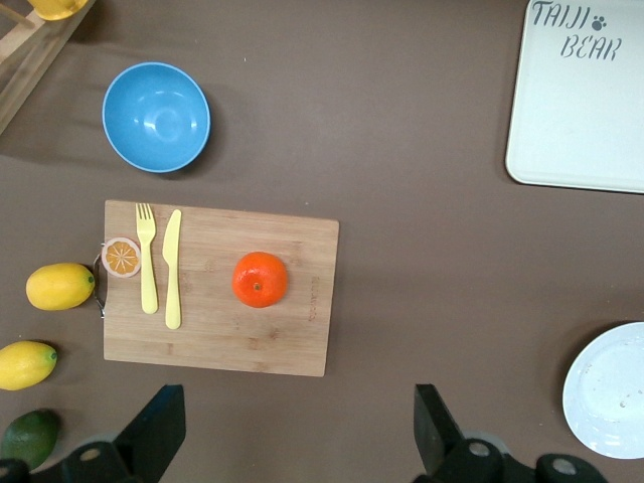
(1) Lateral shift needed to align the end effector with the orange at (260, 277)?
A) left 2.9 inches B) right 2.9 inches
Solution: A
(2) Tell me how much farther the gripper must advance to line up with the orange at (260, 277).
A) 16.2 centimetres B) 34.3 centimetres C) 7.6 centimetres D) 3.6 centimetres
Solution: B
